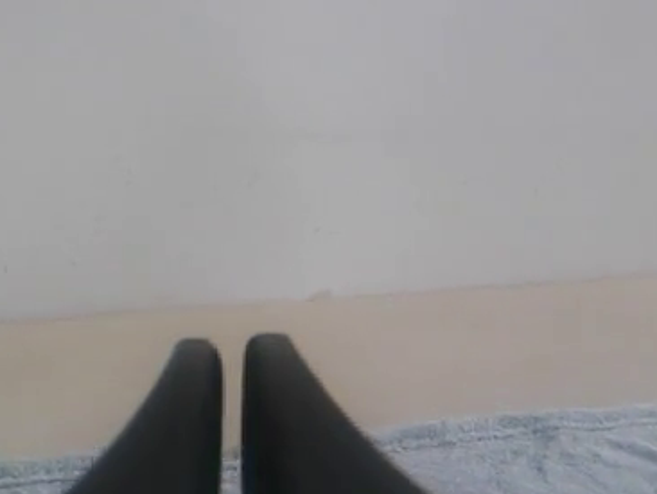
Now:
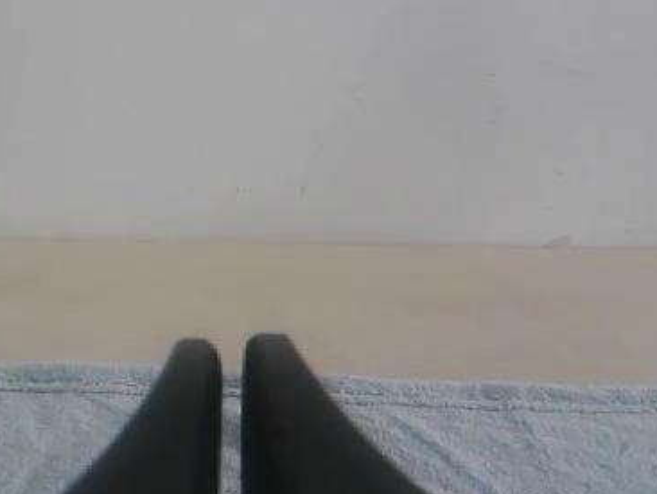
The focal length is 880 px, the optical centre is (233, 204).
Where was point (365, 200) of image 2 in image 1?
[136, 270]
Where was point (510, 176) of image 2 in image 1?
[271, 238]
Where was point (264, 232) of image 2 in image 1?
[36, 310]
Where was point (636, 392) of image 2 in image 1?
[384, 434]
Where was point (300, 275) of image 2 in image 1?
[72, 351]
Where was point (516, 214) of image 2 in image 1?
[279, 274]
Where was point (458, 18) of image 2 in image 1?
[210, 93]
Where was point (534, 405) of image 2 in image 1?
hidden
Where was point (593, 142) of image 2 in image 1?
[341, 203]
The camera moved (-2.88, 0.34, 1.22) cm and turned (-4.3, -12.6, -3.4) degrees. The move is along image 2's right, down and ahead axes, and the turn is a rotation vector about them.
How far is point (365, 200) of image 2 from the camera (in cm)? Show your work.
Same point in image 1: (136, 270)
Lens distortion: small
Corrected for the turn = (136, 270) rotated by (4.3, 12.6, 3.4) degrees = (329, 204)
Disparity in x = 329 - 365 = -36 px
Pixels from centre = 329 - 233 = 96 px
Depth = (focal length × move right - pixels from centre × move ahead) / disparity = (880 × (-2.88) - 96 × 1.22) / (-36) = (-2534.4 - 117.12) / (-36) = -2651.52 / (-36) = 73.7 cm
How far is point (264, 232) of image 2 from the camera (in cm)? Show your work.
Same point in image 1: (36, 310)
Lens distortion: small
Corrected for the turn = (36, 310) rotated by (4.3, 12.6, 3.4) degrees = (229, 236)
Disparity in x = 229 - 264 = -35 px
Pixels from centre = 229 - 233 = -4 px
Depth = (focal length × move right - pixels from centre × move ahead) / disparity = (880 × (-2.88) - (-4) × 1.22) / (-35) = (-2534.4 - (-4.88)) / (-35) = -2529.52 / (-35) = 72.3 cm
